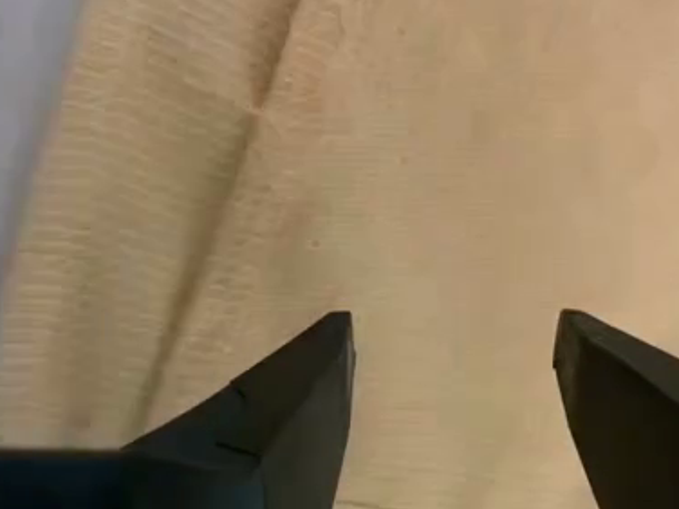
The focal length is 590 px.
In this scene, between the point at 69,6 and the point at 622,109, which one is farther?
the point at 622,109

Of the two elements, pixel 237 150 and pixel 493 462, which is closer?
pixel 237 150

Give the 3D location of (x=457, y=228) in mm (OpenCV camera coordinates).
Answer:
(34, -7, 163)

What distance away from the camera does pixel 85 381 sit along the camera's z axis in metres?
0.15

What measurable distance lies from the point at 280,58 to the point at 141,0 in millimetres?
32

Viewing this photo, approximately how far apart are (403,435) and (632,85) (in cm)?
12.6

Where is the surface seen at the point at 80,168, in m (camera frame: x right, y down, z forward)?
(-0.058, -0.019, 0.135)

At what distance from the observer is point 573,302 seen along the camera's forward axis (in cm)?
18.1

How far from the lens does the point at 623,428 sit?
0.08 metres

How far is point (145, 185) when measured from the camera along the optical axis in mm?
139

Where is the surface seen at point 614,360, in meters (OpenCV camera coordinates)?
(0.038, 0.015, 0.079)

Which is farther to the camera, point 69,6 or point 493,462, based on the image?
point 493,462

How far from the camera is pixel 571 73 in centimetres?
16.0

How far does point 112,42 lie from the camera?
130 mm

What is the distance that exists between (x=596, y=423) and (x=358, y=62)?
0.10m

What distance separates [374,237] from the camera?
156 millimetres

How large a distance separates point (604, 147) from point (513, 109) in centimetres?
3.5

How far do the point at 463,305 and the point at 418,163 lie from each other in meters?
0.04

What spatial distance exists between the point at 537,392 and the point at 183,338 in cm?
11.2

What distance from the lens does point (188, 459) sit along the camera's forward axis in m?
0.06

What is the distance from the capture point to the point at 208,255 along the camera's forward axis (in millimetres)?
147
